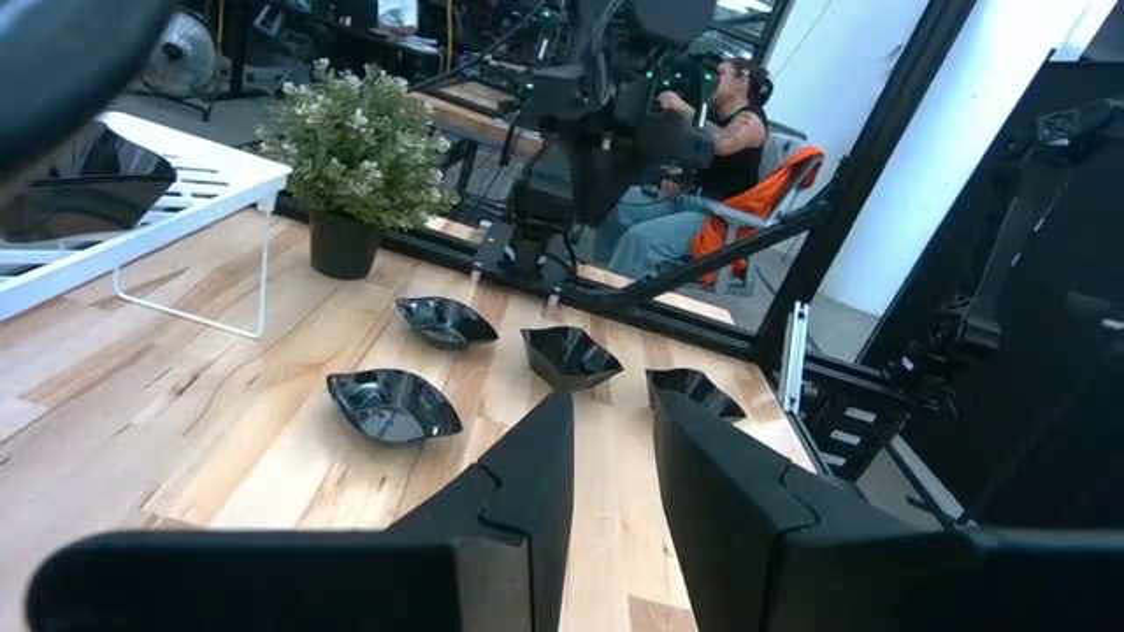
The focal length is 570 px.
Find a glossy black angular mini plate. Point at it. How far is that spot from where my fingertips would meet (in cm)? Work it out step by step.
Where the fingertips would meet: pixel (618, 421), depth ≈ 11.0 cm
Glossy black angular mini plate: pixel (392, 404), depth ≈ 44.9 cm
Ahead = object depth - fingertip depth = 44.9 - 11.0 = 33.9 cm
Right of the fingertips ≈ -14.7 cm
Down from the fingertips ≈ 4.6 cm
Straight-line distance = √(ahead² + right² + down²) = √(33.9² + (-14.7)² + 4.6²) = 37.2 cm
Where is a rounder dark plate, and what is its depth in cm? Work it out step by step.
Location: (443, 318)
Edge pixels: (408, 323), (489, 323)
Apparent span = 489 - 408 = 81 px
Physical span ≈ 8.3 cm
Depth = focal length × physical span / apparent span = 570 × 8.3 / 81 = 58.4 cm
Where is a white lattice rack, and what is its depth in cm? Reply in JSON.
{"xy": [229, 181], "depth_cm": 40.5}
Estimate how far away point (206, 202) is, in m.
0.357
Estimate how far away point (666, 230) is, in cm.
216.9
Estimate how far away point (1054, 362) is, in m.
1.921
